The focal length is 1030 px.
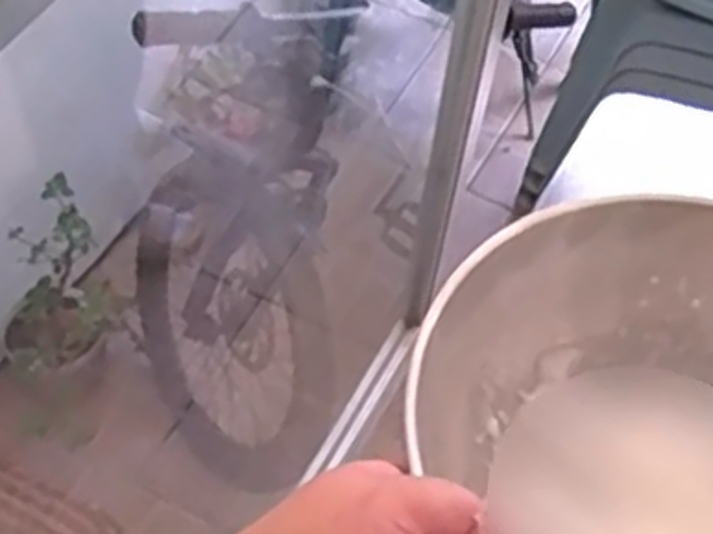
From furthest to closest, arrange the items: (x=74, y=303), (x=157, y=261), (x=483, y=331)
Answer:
(x=157, y=261)
(x=74, y=303)
(x=483, y=331)

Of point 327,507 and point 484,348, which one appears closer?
point 327,507

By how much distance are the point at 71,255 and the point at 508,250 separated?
116.4cm

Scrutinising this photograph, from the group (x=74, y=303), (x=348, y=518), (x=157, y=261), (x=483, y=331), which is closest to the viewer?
(x=348, y=518)

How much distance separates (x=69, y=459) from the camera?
1.527 metres

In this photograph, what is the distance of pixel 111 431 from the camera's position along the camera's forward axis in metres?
1.546

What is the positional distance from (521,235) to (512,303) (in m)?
0.033

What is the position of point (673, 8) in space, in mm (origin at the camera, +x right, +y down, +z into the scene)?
(457, -374, 1515)

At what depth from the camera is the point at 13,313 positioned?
156.2 cm

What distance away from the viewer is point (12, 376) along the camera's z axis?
5.223 ft

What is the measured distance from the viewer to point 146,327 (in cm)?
167.9

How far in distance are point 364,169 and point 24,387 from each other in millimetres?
796

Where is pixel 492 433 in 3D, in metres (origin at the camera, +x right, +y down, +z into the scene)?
(0.061, 0.075, 0.470)

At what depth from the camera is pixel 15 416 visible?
156.1 cm

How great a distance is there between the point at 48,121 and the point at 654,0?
2.915 ft

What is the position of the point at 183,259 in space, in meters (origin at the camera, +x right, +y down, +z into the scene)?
(-0.295, -0.013, 1.756)

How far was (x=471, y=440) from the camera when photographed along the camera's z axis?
18.02 inches

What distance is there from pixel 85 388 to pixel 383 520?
133.1cm

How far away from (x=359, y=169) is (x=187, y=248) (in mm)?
439

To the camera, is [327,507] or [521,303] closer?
[327,507]

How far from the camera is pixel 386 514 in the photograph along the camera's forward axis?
1.088 feet

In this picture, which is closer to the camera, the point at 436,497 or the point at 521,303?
the point at 436,497

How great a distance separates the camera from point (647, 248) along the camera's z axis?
1.558ft
